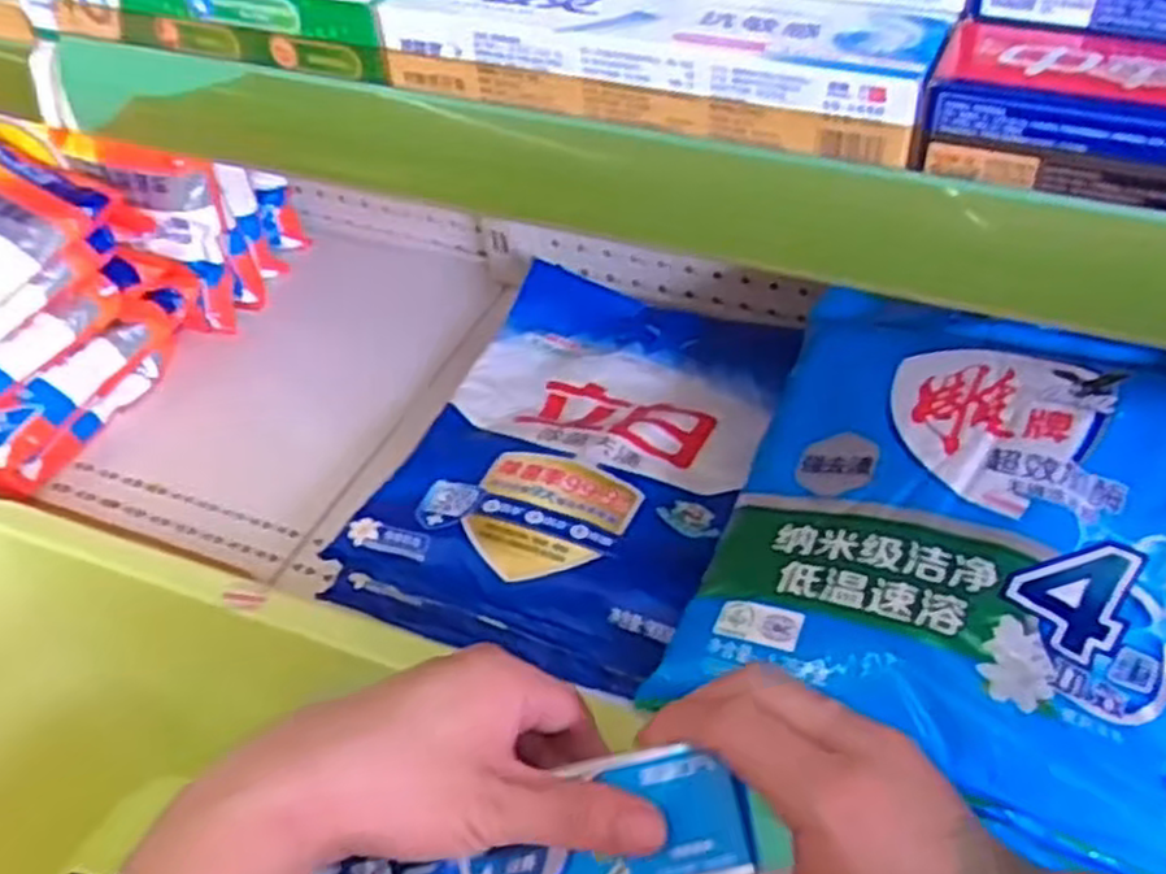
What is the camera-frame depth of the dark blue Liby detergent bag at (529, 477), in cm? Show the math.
Edge pixels: (599, 284), (450, 645)
Actual size across the view ~ 27.6 cm
Size in the image = sqrt((599 - 450)**2 + (645 - 284)**2) = 391 px
Focal length ~ 990 px
Depth = focal length * actual size / size in the image = 990 * 27.6 / 391 = 69.9 cm
